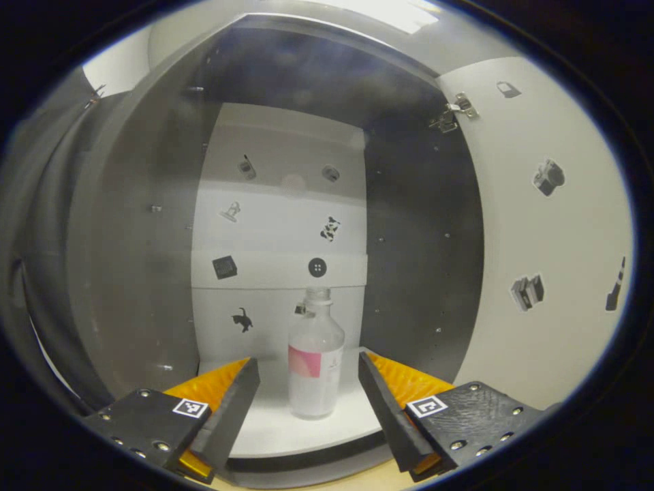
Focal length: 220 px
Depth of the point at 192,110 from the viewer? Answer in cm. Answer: Approximately 16.8 cm.
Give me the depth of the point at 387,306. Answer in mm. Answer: Roughly 403 mm.
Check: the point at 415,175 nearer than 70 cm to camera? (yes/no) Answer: Yes
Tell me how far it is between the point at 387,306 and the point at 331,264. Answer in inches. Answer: They're about 5.9 in apart.
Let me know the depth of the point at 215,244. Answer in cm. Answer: I'd estimate 34.7 cm.
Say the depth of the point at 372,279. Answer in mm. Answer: It's 455 mm away.
